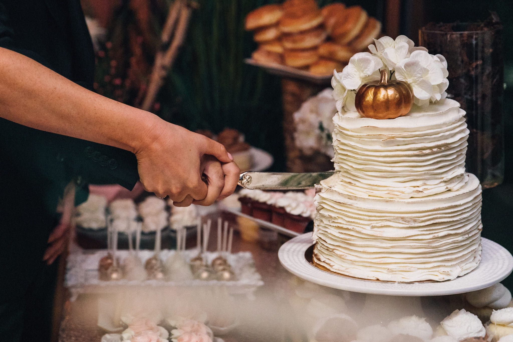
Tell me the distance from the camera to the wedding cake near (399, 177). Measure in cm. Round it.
93
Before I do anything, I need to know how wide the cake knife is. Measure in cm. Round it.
2
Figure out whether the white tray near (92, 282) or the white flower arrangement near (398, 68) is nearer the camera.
white flower arrangement
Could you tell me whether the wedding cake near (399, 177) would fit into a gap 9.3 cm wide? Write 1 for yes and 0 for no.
0
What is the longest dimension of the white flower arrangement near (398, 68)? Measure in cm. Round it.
14
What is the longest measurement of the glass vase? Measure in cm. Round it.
24
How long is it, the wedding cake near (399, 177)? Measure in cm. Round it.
29
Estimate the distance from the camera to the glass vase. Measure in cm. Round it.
110
